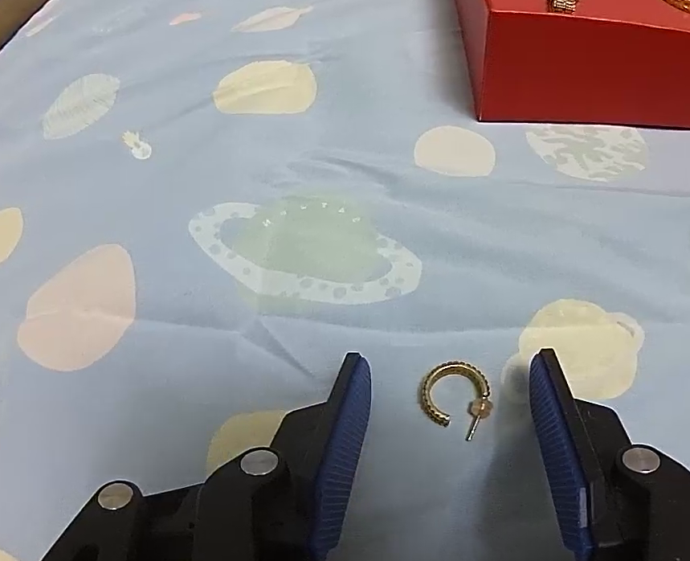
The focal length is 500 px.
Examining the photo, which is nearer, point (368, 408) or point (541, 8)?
point (368, 408)

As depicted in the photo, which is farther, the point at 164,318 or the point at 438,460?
the point at 164,318

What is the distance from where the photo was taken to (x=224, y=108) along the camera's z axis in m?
0.196

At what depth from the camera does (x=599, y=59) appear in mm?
149

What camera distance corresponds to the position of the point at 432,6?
0.765 ft

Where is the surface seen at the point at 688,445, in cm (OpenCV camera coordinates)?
(9.0, 4.7, 10.6)

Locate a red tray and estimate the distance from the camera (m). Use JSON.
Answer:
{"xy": [676, 83], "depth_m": 0.151}

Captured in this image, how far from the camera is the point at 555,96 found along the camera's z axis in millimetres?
166

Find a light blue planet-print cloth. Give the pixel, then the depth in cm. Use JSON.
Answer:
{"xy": [291, 155], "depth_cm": 17.7}

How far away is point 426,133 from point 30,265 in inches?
6.30

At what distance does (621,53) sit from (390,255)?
0.112 m

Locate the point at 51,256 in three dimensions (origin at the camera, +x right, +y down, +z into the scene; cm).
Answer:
(-11.1, -0.6, 16.3)

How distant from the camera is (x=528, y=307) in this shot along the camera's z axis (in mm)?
135

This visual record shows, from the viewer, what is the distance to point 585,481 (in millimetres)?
71

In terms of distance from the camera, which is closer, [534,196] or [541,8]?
[534,196]

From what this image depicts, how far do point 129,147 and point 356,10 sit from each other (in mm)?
135

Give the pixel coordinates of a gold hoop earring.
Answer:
[455,400]

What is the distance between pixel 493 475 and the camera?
11.2cm

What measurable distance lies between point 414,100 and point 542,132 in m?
0.053

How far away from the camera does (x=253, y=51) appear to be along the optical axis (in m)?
0.219
